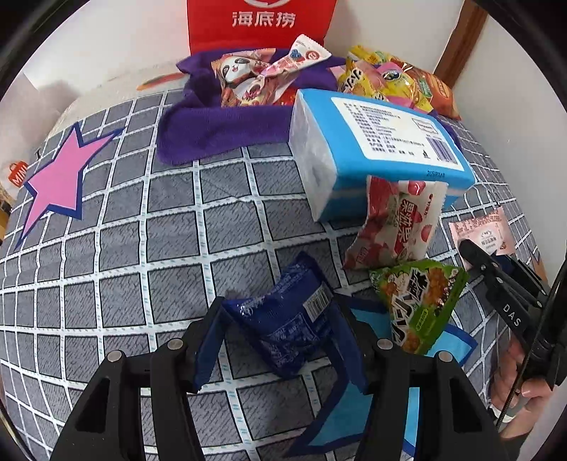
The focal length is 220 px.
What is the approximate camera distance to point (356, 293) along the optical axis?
0.441 ft

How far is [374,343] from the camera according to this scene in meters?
0.074

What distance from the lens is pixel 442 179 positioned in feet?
0.401

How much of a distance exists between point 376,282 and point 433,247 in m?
0.081

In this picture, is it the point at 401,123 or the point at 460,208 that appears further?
the point at 460,208

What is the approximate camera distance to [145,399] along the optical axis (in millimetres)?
85

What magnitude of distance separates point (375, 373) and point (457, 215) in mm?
218

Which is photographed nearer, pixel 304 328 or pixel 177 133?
pixel 304 328

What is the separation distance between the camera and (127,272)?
0.385ft

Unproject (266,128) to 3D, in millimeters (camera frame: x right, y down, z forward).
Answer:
(-11, -99, 163)

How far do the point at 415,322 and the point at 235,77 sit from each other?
0.249 metres

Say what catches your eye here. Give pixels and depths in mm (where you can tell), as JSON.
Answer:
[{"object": "pink star", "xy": [57, 177]}, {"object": "grey checked bedspread", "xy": [177, 231], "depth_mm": 134}, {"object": "dark blue snack packet", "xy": [294, 330], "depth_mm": 102}]

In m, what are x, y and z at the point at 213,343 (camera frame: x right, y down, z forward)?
(-0.029, 0.042, 0.085)

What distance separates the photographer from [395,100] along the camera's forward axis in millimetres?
210

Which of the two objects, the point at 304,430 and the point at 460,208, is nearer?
the point at 304,430

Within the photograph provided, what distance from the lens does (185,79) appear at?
0.226 m

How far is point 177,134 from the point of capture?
144 millimetres

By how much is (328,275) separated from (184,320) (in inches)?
3.65
